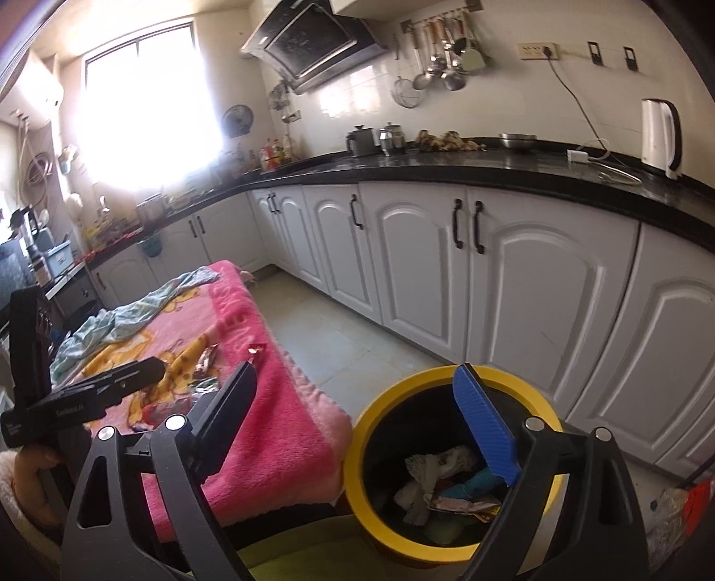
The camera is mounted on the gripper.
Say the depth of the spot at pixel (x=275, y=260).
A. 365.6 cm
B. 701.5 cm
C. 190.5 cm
C
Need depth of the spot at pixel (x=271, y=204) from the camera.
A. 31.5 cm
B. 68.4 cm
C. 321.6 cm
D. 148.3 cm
D
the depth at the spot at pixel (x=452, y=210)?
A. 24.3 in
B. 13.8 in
A
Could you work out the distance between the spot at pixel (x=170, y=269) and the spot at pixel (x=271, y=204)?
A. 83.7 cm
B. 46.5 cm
A
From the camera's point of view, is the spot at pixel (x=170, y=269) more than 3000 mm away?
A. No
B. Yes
A
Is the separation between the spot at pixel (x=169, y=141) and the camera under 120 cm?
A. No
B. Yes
A
